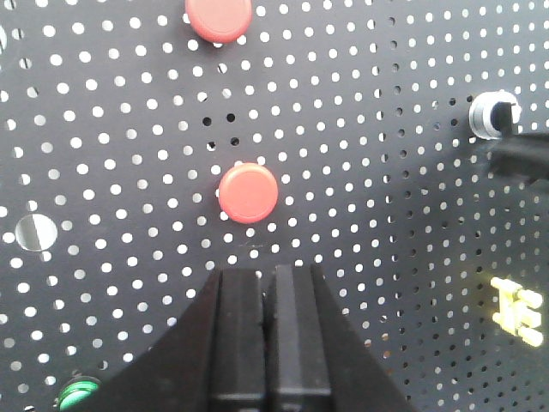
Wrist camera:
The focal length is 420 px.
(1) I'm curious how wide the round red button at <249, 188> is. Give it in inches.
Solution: 1.5
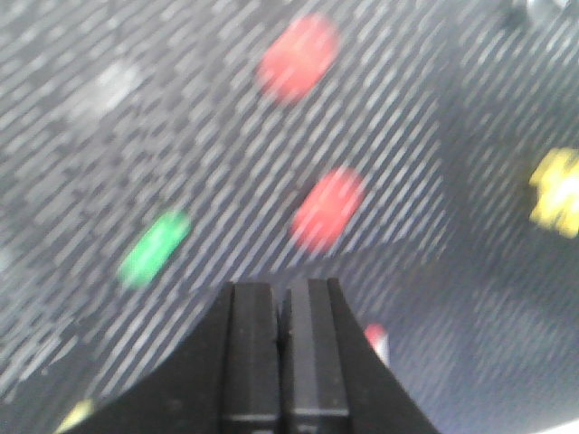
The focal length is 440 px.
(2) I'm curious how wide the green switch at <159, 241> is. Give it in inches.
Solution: 1.0
